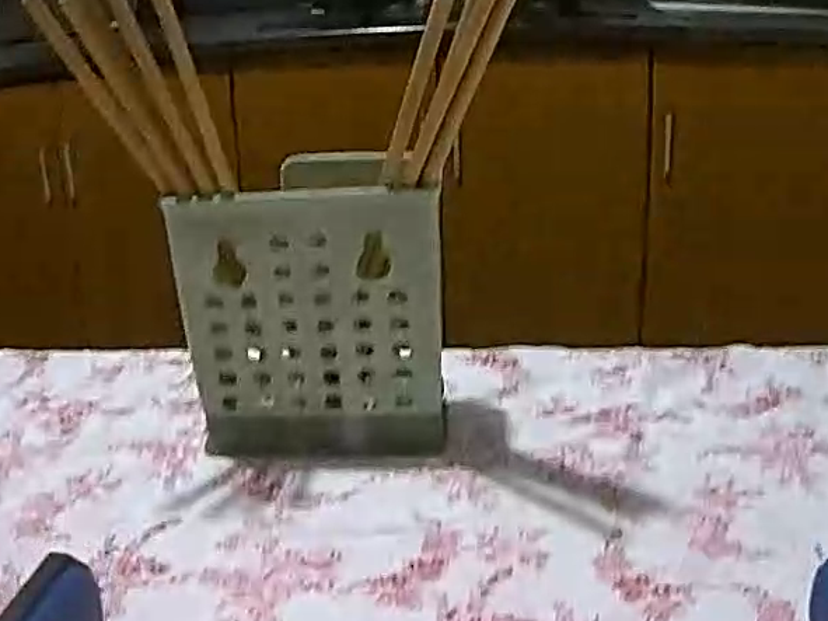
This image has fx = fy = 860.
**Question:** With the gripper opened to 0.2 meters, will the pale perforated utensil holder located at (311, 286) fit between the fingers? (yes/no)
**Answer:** Yes.

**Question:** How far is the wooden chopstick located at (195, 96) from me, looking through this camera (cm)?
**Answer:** Estimated at 37.2 centimeters.

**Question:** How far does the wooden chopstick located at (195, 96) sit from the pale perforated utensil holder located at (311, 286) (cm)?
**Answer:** Close to 10.7 centimeters.

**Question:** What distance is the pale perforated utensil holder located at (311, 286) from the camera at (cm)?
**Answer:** Approximately 41.1 centimeters.

